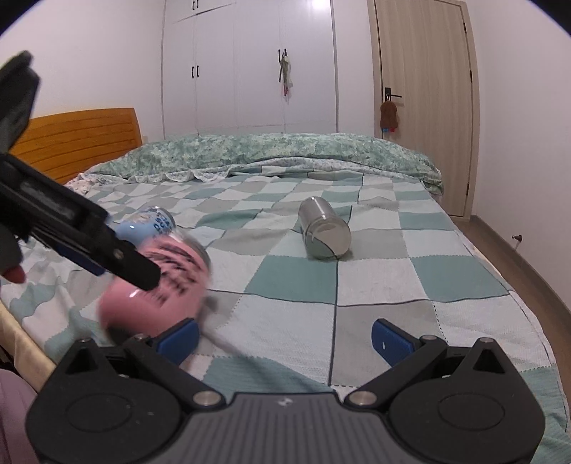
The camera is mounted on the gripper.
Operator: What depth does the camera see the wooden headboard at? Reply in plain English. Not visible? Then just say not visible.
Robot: Maybe 134.2 cm.
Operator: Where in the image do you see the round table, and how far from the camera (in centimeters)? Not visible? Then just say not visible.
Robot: not visible
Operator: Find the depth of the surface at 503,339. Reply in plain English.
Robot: Roughly 16.8 cm.
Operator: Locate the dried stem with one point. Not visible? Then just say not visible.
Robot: not visible
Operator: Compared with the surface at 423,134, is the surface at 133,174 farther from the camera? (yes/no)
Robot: No
